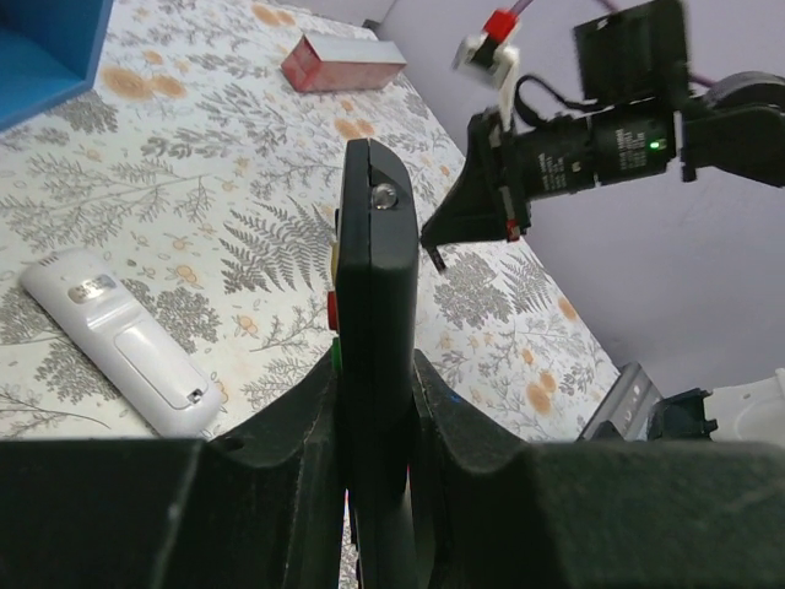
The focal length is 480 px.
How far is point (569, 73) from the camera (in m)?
0.71
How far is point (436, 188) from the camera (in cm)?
67.4
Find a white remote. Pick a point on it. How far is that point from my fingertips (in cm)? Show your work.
Where the fingertips would meet: pixel (378, 357), depth: about 14.9 cm
White remote: pixel (71, 282), depth: about 28.8 cm
Forward = object depth - fingertip depth = 28.8 - 14.9 = 13.9 cm
Right of the fingertips: about -18.7 cm
Down from the fingertips: about -2.8 cm
Total distance = sqrt(forward^2 + right^2 + down^2) = sqrt(13.9^2 + (-18.7)^2 + (-2.8)^2) = 23.5 cm
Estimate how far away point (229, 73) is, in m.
0.53
